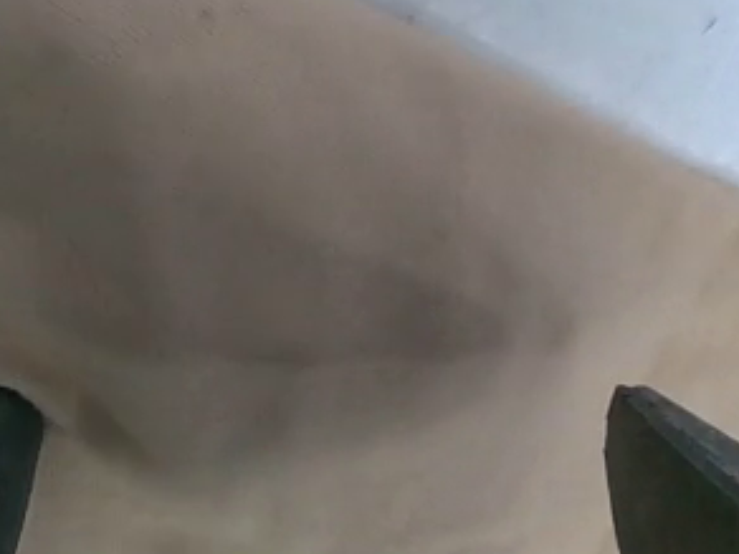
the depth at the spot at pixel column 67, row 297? Around 14.1 cm.
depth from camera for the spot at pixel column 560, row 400 Roughly 18.5 cm from the viewpoint.
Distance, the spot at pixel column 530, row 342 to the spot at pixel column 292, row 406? 4.0 cm
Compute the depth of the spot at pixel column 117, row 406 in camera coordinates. 15.2 cm from the camera.
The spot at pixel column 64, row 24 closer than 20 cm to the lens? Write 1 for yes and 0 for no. 1
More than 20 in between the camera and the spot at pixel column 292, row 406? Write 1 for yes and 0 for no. 0
